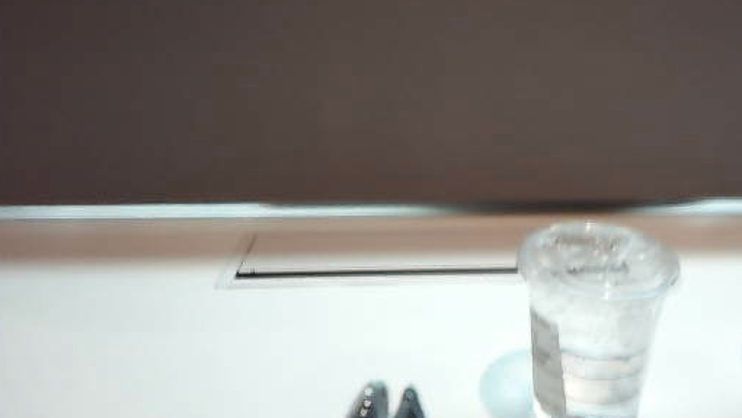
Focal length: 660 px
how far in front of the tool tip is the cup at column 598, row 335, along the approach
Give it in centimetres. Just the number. 21.8
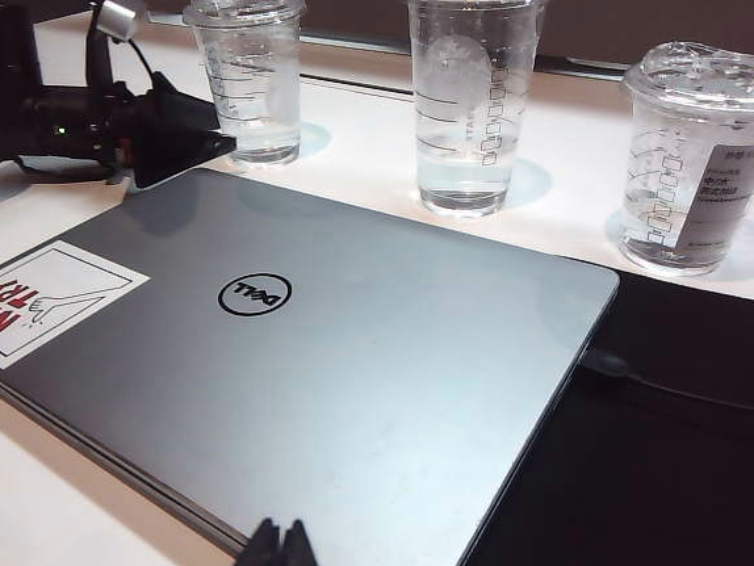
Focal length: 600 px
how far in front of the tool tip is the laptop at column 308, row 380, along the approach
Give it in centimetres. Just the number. 14.8
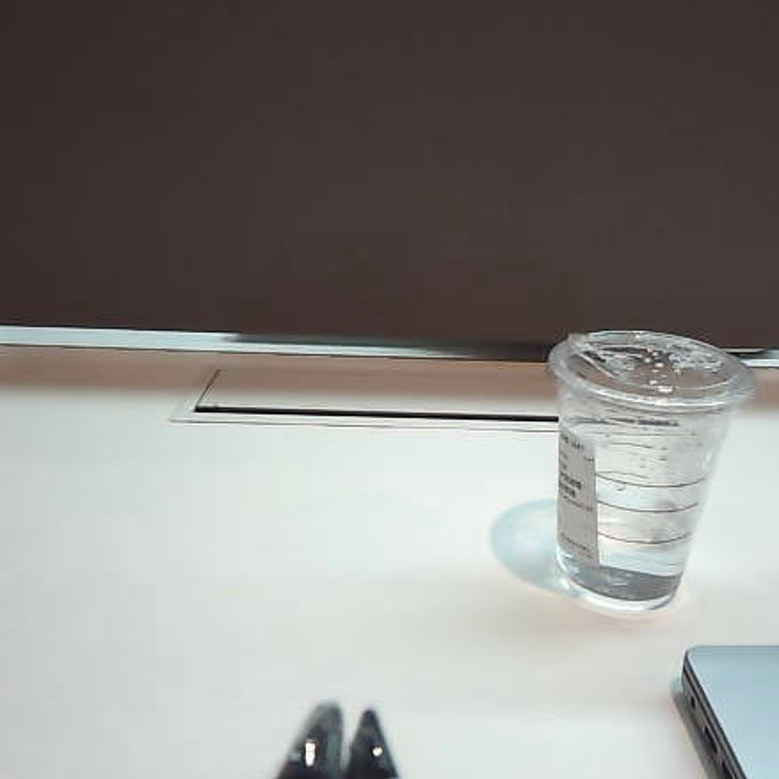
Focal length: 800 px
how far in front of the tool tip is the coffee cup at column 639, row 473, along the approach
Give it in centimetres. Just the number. 25.2
